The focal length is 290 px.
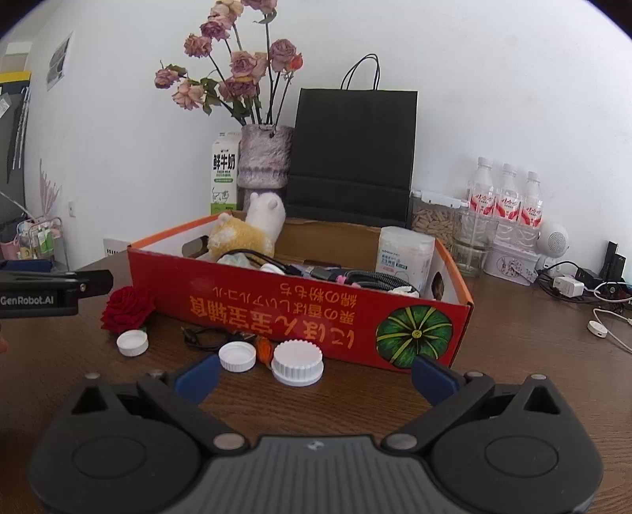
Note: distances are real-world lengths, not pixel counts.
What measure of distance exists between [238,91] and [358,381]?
1.854 feet

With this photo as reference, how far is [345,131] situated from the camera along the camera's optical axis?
523 mm

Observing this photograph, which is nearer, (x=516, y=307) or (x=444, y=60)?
(x=516, y=307)

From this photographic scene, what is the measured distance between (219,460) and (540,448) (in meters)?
0.07

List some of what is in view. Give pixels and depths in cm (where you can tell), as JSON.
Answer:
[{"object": "black cable", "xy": [213, 337]}, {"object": "red cardboard box", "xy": [300, 312], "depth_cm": 22.9}]

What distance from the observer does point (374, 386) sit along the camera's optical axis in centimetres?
21.5

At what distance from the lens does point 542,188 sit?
1.622 ft

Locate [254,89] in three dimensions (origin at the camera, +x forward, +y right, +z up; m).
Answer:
(0.486, -0.124, 0.393)

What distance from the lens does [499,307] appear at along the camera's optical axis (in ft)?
1.19

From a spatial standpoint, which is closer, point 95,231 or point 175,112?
point 175,112

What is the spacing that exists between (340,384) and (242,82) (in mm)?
551

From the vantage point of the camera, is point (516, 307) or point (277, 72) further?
point (277, 72)

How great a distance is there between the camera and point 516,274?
0.47m

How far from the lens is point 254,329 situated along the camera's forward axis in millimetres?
249

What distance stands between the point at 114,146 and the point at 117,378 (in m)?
1.15

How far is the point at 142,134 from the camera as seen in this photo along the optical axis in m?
0.81

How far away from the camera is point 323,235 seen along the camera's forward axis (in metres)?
0.43

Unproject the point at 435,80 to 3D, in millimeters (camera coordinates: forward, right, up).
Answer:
(499, 266, 457)
